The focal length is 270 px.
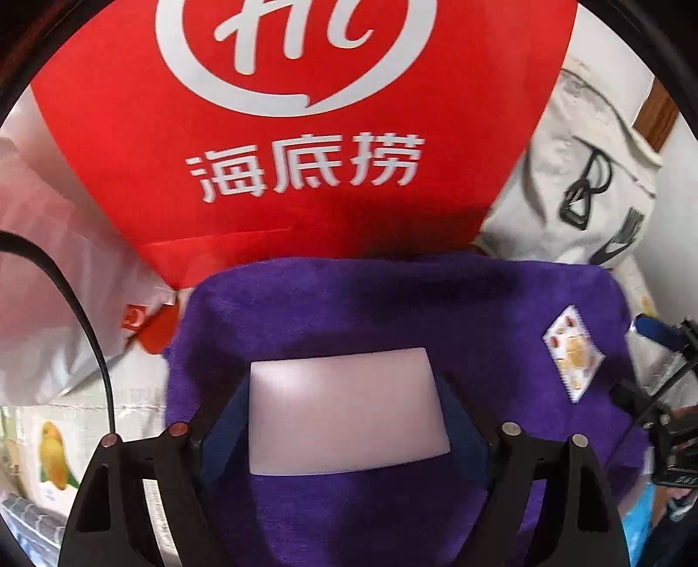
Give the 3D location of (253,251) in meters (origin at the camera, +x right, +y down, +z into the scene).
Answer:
(-0.050, -0.029, 0.141)

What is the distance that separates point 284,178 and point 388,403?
0.103 meters

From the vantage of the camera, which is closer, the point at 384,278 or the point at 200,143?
the point at 200,143

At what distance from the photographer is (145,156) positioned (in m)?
0.074

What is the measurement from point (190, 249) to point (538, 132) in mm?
229

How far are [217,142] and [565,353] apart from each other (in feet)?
0.846

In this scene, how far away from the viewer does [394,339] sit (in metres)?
0.155

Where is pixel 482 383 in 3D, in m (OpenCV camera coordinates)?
(0.088, 0.051, 0.149)

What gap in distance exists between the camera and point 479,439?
0.066m

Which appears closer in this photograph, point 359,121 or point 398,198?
point 359,121

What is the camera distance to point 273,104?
0.070 m

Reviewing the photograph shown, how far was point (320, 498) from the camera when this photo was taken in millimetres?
116

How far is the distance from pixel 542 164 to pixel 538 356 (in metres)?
0.137

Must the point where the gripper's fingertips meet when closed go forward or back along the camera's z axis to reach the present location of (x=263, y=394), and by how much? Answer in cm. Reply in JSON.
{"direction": "back", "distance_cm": 2.8}

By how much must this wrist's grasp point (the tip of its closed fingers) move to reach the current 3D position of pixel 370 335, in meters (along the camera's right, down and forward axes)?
(0.015, -0.016, 0.022)

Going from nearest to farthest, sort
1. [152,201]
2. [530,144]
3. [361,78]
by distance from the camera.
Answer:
1. [361,78]
2. [152,201]
3. [530,144]

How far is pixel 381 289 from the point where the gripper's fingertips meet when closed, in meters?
0.049

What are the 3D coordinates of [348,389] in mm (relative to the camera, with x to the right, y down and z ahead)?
(2, 36, 107)

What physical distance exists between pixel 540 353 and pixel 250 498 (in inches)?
8.42

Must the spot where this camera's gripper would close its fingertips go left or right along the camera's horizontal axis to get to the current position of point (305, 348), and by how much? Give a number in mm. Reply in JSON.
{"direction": "left", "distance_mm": 21}

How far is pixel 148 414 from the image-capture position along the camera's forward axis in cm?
13.0

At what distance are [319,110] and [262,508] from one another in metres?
0.185

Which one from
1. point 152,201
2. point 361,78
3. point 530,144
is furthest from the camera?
point 530,144

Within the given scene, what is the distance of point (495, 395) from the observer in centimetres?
14.5

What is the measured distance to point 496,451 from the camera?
0.061m

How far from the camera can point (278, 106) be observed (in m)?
0.071
